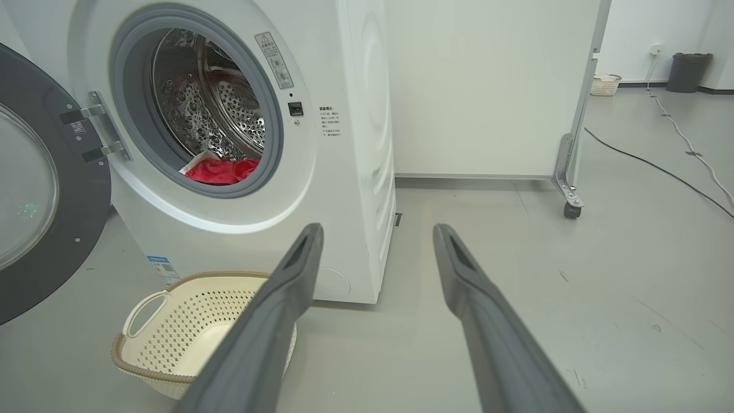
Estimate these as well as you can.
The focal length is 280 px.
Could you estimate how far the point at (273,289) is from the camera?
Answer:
It's roughly 7.3 centimetres from the lens.
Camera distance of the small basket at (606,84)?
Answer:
211.8 centimetres, roughly.
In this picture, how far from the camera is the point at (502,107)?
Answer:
Estimated at 87.1 centimetres.
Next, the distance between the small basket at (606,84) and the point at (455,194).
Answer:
Approximately 208.7 centimetres.
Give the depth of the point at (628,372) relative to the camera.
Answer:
The point at (628,372) sits about 46.7 centimetres away.
